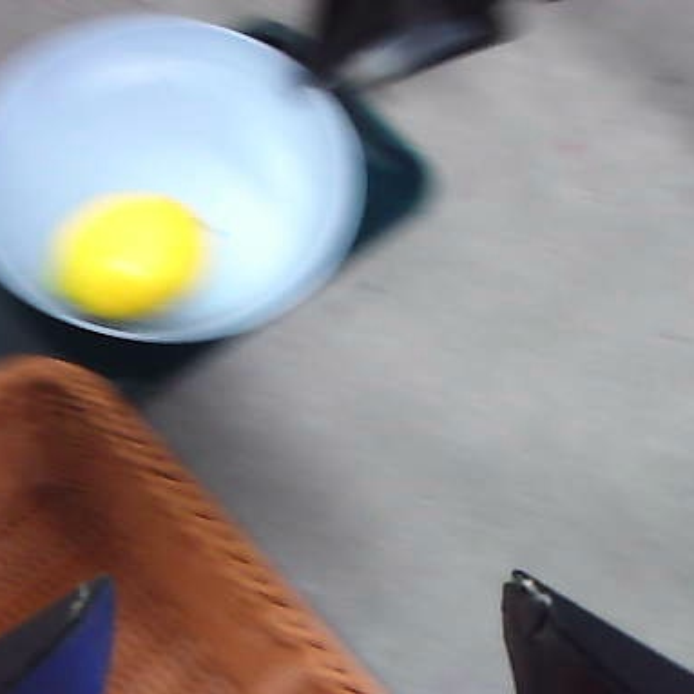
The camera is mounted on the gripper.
Prompt: How far must you still advance to be level with the basket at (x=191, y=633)? No need to be exact.
Response: ~195 millimeters.

Prompt: Which way should I jog the tool to line it up with the plate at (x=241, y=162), left or right?
Response: Left.

Prompt: Would moving the gripper 700 millimeters in its pointing direction leave it still before the plate?
Response: No.

Prompt: In the eye-in-hand camera, how far vertically is the plate from the gripper's approach line? No need to be exact.
Response: Up 53 millimeters.

Prompt: sideways offset the basket vs gripper
No need to be exact.
Response: Left 53 millimeters.

